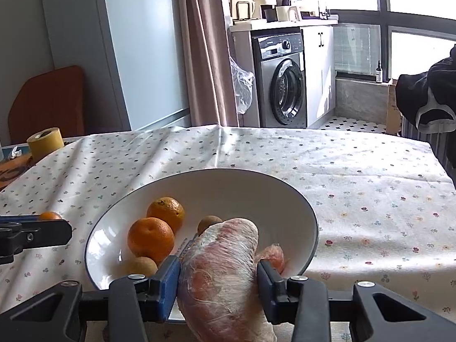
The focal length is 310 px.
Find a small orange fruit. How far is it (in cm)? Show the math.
Location: (150, 236)
Endpoints: (128, 230), (173, 246)
Span in pixels = √((173 − 128)² + (246 − 230)²) = 48 px
Actual span ≈ 4.4 cm
Depth = focal length × actual span / span in pixels = 310 × 4.4 / 48 = 28.4 cm
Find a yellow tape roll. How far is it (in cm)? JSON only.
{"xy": [48, 140], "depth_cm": 58.4}
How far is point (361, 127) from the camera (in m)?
2.430
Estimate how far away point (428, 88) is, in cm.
92.1
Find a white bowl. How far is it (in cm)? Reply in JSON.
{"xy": [226, 193], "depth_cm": 34.1}
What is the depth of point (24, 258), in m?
0.299
